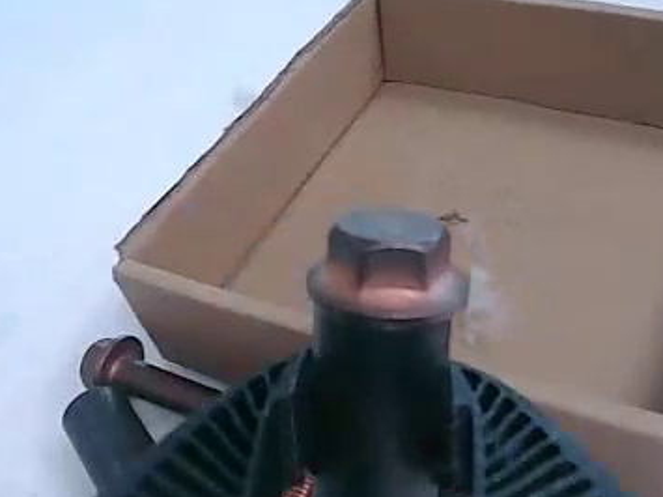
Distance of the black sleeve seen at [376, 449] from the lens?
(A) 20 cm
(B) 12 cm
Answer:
B
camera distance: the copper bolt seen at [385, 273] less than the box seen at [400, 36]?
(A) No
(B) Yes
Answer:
B
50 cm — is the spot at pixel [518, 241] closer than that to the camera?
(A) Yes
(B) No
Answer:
A
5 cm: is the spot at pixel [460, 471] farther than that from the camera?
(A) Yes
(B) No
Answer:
A
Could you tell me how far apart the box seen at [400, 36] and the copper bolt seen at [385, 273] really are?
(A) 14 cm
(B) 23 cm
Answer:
B
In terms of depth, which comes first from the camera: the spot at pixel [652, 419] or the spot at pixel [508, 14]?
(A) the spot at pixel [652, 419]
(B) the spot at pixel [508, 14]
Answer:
A
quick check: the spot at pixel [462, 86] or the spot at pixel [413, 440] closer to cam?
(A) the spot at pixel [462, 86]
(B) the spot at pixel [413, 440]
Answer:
B
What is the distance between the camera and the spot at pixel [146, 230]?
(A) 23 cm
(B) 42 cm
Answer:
A
